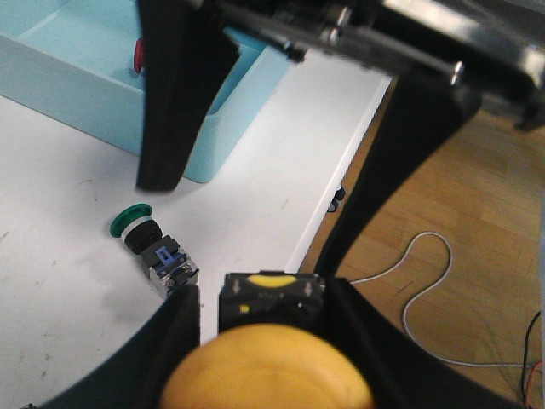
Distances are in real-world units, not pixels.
Input: how far away is pixel (524, 180) from pixel (201, 54)
Output: 170.3 cm
Input: Find the distance between pixel (201, 54) and the camera.
Output: 16.3 cm
Input: Pixel (526, 302) from pixel (255, 147), distance?
Output: 123.7 cm
Input: How far into the scene is pixel (339, 20), counting from the camera?
Output: 14.5 cm
Input: Is pixel (31, 314) nearer the camera than pixel (255, 147) is? Write 1 for yes and 0 for no.
Output: 1
Input: Which is farther from the spot the photo was taken from, pixel (526, 302) or pixel (524, 180)?
Output: pixel (524, 180)
Input: What's the range from the camera to pixel (88, 120)?
Output: 40.1 cm
Input: what is distance between pixel (88, 120) and pixel (339, 20)
Output: 32.4 cm
